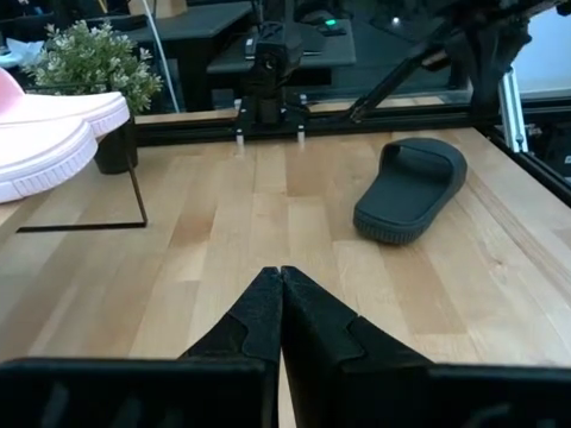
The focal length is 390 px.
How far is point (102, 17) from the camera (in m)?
1.08
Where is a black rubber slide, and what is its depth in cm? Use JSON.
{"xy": [420, 180], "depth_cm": 48.7}
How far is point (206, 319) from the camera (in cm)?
35.6
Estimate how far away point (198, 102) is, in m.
1.04
